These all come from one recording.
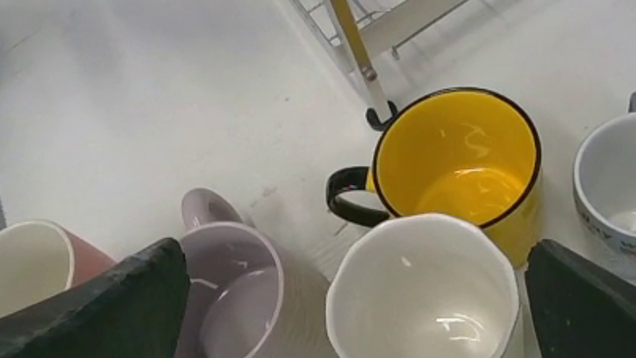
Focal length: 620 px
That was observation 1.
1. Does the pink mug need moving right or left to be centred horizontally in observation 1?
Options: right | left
right
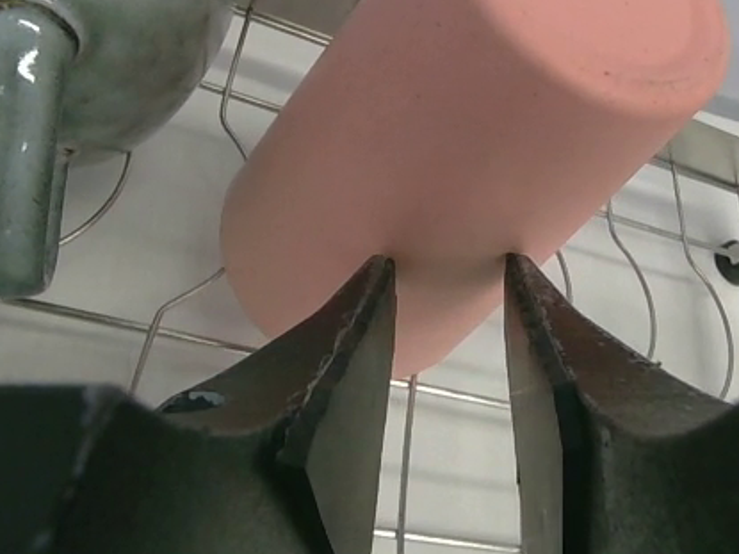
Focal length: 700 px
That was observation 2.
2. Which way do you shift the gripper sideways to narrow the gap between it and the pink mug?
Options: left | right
right
